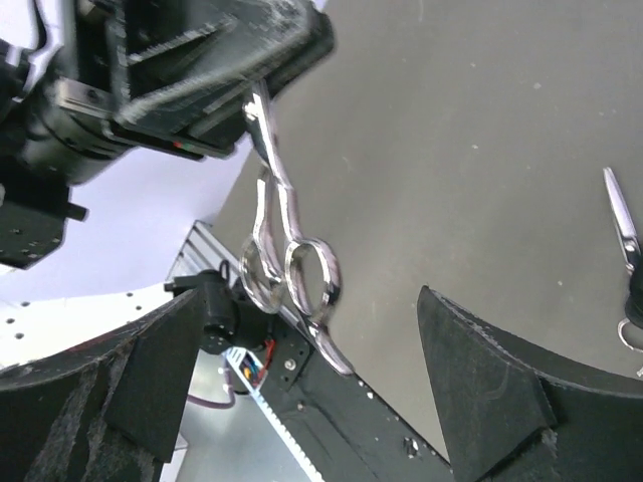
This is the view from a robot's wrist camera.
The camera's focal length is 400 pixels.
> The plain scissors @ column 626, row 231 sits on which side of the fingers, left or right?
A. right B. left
A
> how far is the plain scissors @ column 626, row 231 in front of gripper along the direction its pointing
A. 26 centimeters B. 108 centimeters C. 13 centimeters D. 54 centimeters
C
